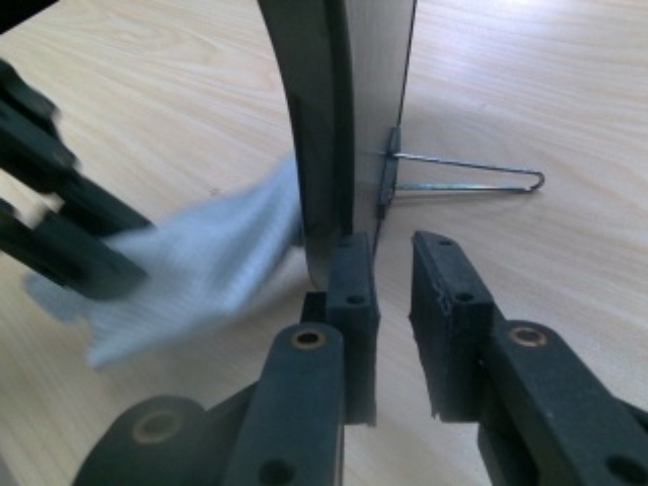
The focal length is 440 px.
Of the spot at pixel (468,130) and the spot at pixel (223,132), the one in front from the camera's view is the spot at pixel (468,130).
Looking through the camera, the spot at pixel (478,201) is about 21 centimeters away.
Out of the spot at pixel (393,163) and the spot at pixel (602,318), closest to the camera is the spot at pixel (602,318).
Between the spot at pixel (296,77) and the spot at pixel (588,235), the one closer to the camera is the spot at pixel (296,77).
